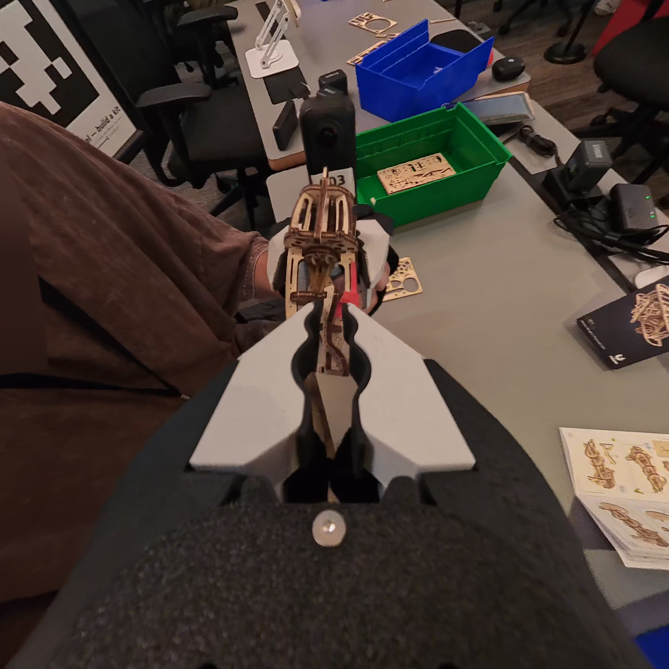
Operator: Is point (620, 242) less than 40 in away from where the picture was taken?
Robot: yes
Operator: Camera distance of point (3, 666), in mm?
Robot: Roughly 181 mm from the viewpoint.
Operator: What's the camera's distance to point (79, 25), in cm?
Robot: Approximately 43 cm.
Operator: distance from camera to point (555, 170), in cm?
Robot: Close to 61 cm.
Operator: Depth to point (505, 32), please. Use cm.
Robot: 212 cm.
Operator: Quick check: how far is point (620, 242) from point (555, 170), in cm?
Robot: approx 21 cm
